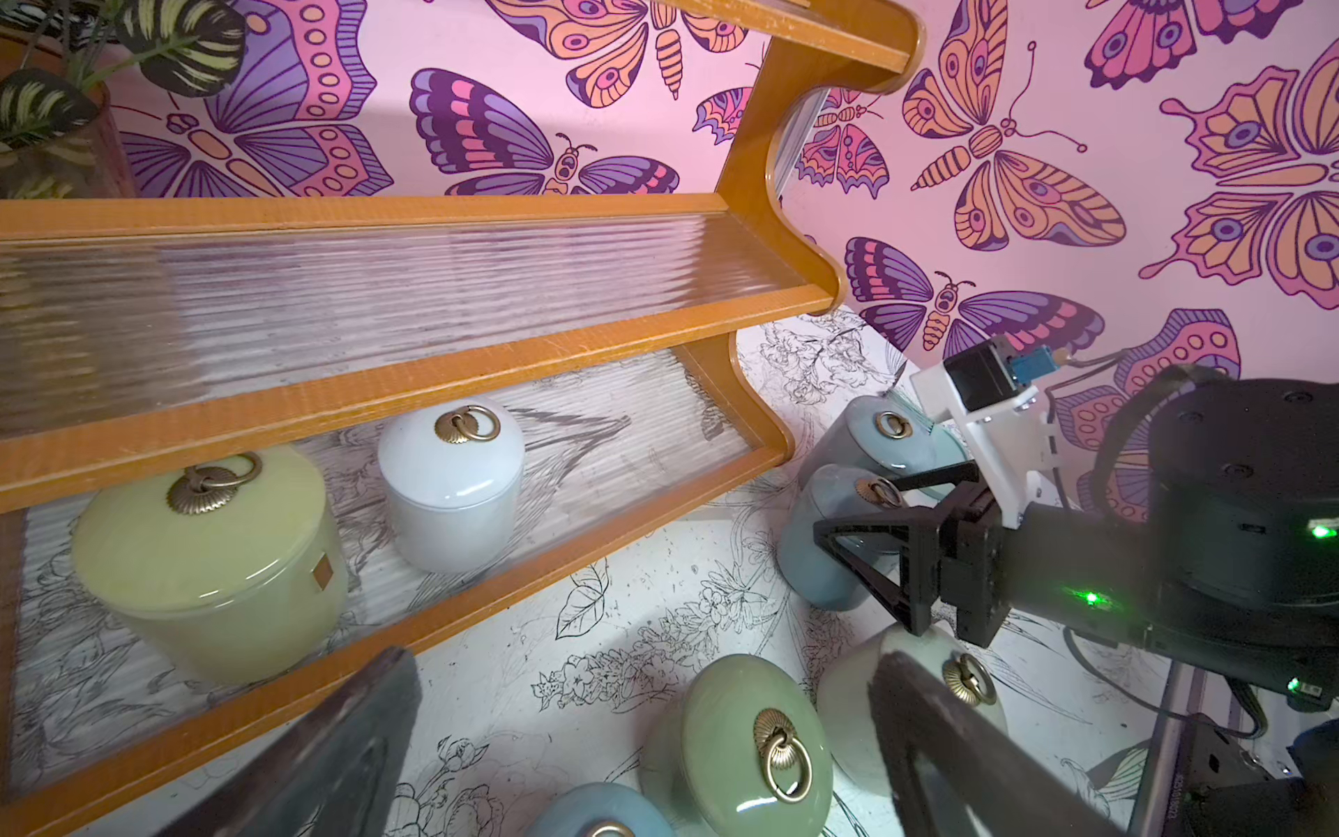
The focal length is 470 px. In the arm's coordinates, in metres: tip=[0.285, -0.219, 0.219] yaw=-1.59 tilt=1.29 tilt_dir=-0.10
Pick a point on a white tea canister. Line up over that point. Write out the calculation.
White tea canister: at (452, 485)
Where the gripper would land: (554, 800)
Gap right in the picture ≈ -0.070 m
Gap up in the picture ≈ 0.114 m
Picture right, in the arm's axes = (cos(yaw), sin(yaw)) = (cos(-1.59), sin(-1.59)) = (-0.019, -1.000)
Picture up, in the arm's axes = (-sin(yaw), cos(yaw)) = (1.000, -0.019)
Move = gap right × picture right + gap up × picture up = -0.070 × (-0.019, -1.000) + 0.114 × (1.000, -0.019) = (0.115, 0.068) m
New position = tip + move = (0.285, -0.219) + (0.115, 0.068) = (0.400, -0.151) m
Distance to move = √(0.115² + 0.068²) = 0.134 m
Lined up already (within 0.02 m)? 0.134 ≥ 0.02, so no
